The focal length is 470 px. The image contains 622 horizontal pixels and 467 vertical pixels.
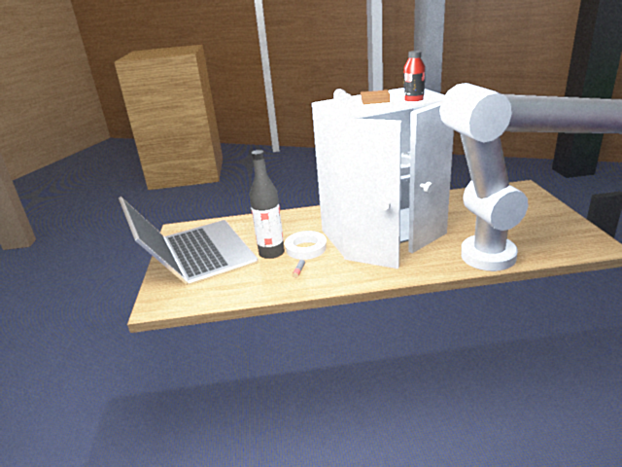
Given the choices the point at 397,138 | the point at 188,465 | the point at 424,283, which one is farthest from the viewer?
the point at 188,465

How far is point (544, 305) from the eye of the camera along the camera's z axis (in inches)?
80.20

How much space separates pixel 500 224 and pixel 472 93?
1.058 feet

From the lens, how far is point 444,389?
1.676 m

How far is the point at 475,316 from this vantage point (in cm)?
200.6

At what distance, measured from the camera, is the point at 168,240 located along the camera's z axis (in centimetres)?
145.1

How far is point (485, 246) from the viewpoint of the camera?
3.915ft

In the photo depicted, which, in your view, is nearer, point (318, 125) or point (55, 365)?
point (318, 125)

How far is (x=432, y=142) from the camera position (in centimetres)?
118.6

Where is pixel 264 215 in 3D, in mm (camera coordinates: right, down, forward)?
(-124, -48, 1265)

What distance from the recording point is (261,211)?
1.260 metres

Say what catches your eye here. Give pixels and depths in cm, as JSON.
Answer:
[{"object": "laptop", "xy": [192, 248], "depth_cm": 139.3}, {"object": "bottle", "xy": [265, 211], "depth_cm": 126.0}]

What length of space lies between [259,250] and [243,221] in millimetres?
251

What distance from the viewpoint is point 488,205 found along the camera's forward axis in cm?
111.6

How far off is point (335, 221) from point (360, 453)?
748mm

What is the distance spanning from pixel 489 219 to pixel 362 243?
0.316m

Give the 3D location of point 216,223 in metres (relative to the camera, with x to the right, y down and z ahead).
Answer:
(-0.307, -0.033, 1.530)

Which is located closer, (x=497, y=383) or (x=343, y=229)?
(x=343, y=229)
